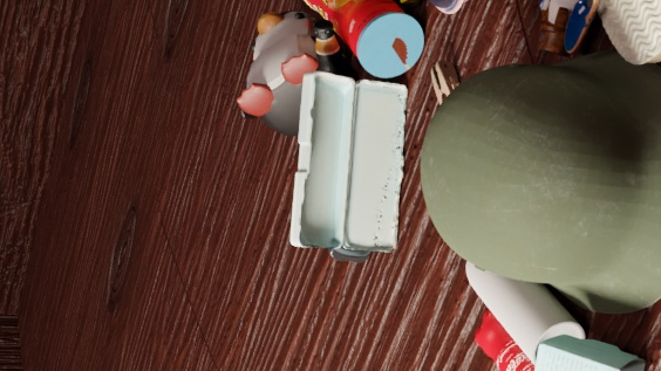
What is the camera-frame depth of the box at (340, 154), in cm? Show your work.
Edge pixels: (356, 80), (344, 254)
True size across the line of sight ≈ 20.0 cm
Size in the image = √((356 - 344)² + (254 - 80)²) = 174 px
Focal length ≈ 1080 px
Depth = focal length × true size / size in the image = 1080 × 20.0 / 174 = 124.1 cm
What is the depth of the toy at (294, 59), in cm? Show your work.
Edge pixels: (307, 16), (268, 127)
True size across the line of sight ≈ 15.9 cm
Size in the image = √((307 - 268)² + (127 - 16)²) = 118 px
Depth = focal length × true size / size in the image = 1080 × 15.9 / 118 = 145.5 cm
